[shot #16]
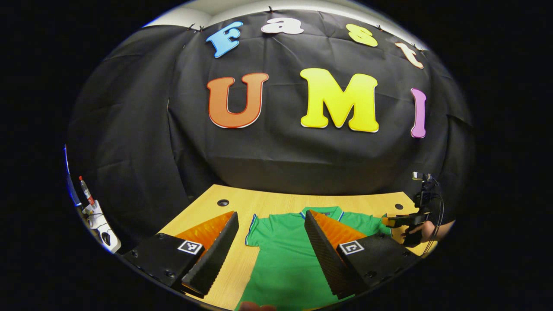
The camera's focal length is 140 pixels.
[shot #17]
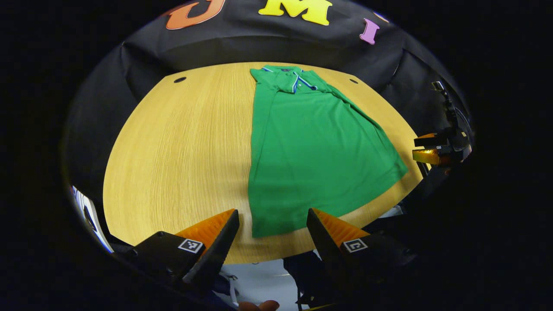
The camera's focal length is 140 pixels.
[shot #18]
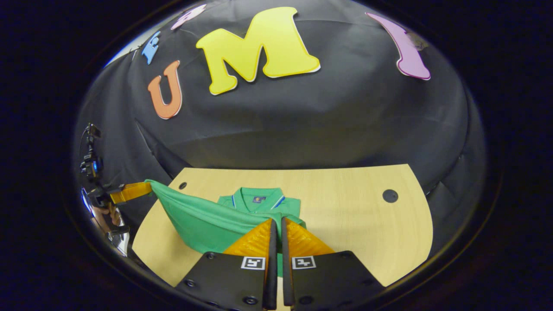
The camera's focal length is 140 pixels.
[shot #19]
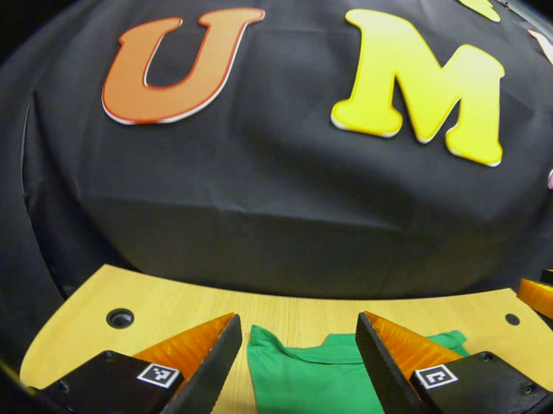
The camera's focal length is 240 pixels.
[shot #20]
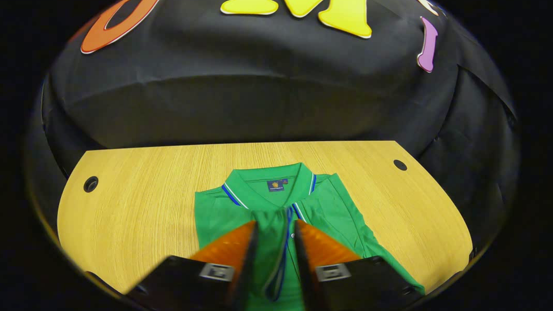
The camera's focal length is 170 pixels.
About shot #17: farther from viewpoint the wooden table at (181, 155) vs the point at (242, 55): the point at (242, 55)
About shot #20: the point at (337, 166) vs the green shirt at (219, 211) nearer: the green shirt at (219, 211)
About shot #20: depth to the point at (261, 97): 0.328 metres
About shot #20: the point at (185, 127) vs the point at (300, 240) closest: the point at (300, 240)
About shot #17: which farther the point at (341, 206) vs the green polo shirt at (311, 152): the green polo shirt at (311, 152)
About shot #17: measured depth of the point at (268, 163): 0.217 metres
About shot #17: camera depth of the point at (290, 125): 0.269 metres
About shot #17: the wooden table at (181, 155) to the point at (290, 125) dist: 0.218 metres
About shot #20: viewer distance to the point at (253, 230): 0.131 metres
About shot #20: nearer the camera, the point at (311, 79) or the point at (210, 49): the point at (210, 49)
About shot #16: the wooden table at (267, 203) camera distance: 0.546 metres
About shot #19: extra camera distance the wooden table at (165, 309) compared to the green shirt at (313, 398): 0.143 metres
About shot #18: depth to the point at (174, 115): 0.467 metres
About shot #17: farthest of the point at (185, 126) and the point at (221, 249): the point at (185, 126)
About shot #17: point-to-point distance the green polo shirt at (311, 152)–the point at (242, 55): 0.606 metres
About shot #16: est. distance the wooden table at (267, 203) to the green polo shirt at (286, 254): 0.278 metres
